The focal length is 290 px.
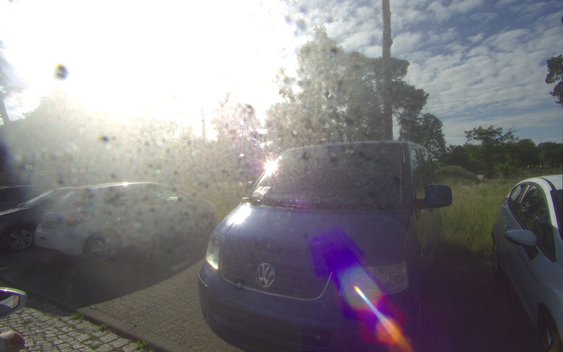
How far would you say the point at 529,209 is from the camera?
11.2 feet

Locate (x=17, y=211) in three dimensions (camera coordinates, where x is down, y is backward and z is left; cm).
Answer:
(67, -664, 610)

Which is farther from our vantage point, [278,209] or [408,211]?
[278,209]

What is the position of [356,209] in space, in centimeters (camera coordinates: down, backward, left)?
(21, -229, -59)

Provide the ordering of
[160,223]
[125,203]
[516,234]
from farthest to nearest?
[160,223]
[125,203]
[516,234]

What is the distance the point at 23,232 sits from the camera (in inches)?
261

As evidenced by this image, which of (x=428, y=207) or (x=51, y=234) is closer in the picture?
(x=428, y=207)

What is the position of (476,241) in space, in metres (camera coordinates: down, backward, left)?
(1.04, -5.21, -3.51)

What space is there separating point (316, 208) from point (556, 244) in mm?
2824

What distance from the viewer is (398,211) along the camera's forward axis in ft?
7.35

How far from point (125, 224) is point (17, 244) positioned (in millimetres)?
3138

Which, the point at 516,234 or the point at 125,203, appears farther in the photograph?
the point at 125,203

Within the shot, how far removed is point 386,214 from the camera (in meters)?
2.19

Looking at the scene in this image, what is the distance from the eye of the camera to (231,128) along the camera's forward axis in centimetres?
6198

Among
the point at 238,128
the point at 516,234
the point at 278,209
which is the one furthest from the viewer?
the point at 238,128

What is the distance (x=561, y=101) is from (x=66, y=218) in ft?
160

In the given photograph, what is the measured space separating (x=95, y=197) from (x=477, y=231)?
7448 millimetres

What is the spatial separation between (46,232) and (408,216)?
6.14 metres

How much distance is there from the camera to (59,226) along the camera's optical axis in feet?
16.9

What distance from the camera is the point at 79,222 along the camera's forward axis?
5.16m

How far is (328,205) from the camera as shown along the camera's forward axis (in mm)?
2437

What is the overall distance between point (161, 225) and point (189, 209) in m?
0.86

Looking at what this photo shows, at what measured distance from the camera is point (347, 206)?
2.48 metres
